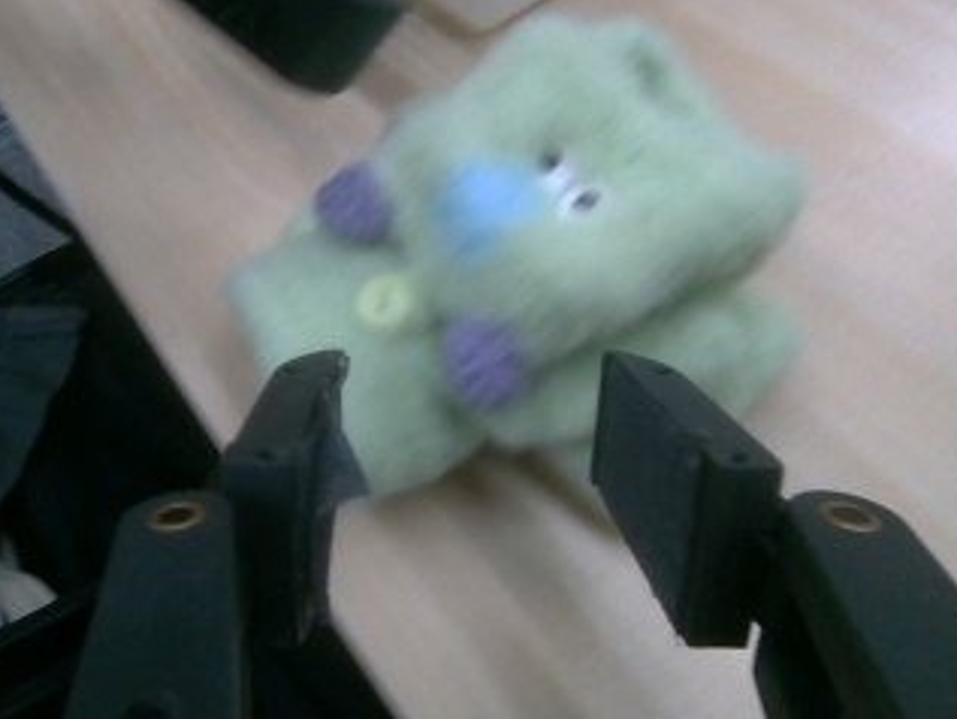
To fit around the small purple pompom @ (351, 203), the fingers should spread 1.1 centimeters.
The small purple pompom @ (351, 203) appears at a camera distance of 11.6 centimeters.
